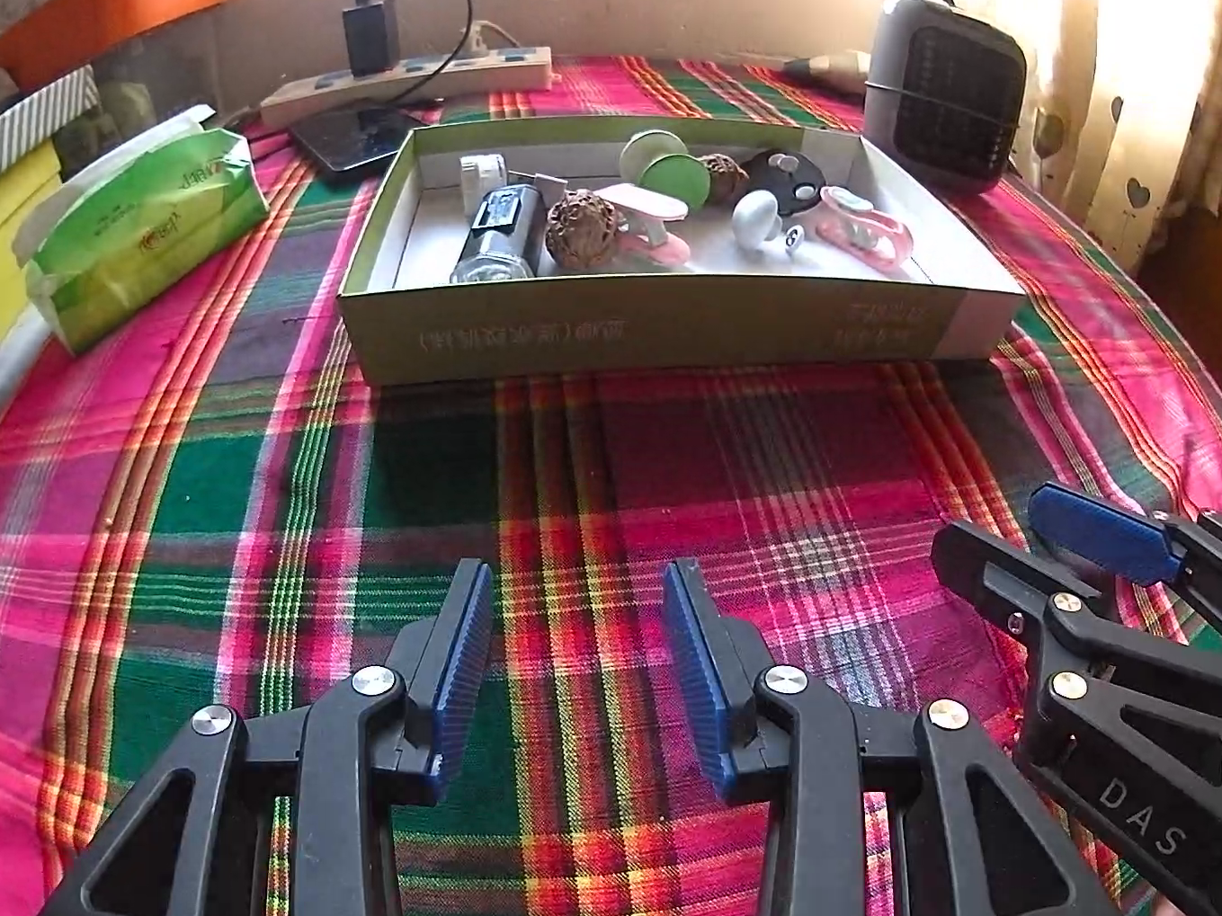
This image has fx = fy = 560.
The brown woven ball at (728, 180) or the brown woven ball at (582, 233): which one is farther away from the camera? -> the brown woven ball at (728, 180)
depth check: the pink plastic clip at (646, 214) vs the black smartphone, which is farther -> the black smartphone
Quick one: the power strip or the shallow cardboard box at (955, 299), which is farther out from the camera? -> the power strip
